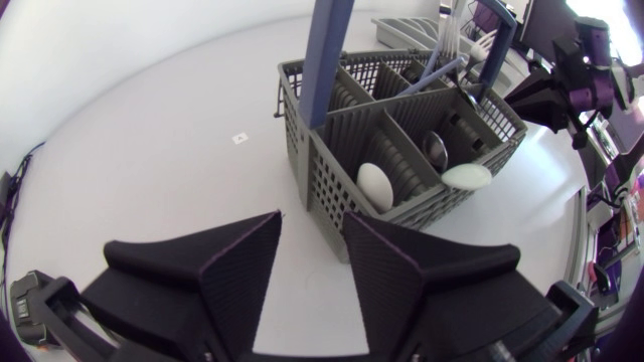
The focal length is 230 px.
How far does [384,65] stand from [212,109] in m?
0.250

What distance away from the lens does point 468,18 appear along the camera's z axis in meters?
1.018

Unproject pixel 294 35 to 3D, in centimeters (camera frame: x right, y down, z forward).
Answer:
(-4.4, -31.3, 49.3)

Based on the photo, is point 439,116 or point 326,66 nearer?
point 326,66

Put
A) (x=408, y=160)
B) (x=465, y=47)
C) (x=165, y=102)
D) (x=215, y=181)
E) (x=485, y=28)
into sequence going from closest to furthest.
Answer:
1. (x=408, y=160)
2. (x=215, y=181)
3. (x=165, y=102)
4. (x=465, y=47)
5. (x=485, y=28)

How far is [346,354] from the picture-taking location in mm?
144

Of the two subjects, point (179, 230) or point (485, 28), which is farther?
point (485, 28)

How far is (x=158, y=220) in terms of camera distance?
20.8 cm

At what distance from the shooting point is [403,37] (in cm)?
42.1

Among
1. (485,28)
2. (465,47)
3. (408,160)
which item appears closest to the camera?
(408,160)

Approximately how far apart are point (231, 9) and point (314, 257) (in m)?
0.592

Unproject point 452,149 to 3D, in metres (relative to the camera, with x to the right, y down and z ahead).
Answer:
(0.149, -0.016, 0.211)

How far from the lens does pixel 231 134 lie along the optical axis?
28.8 centimetres

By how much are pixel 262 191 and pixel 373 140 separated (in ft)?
0.427

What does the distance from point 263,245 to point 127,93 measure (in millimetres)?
503

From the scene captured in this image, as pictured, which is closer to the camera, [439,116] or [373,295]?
[373,295]

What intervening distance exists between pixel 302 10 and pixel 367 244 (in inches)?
28.12

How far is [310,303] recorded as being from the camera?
6.84 inches

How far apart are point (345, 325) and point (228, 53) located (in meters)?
0.511

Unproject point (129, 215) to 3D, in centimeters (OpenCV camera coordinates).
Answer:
(-22.2, 6.3, 20.6)

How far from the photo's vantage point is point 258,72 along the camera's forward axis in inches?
14.96

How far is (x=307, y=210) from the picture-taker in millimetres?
223

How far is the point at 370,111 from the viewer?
0.158 meters
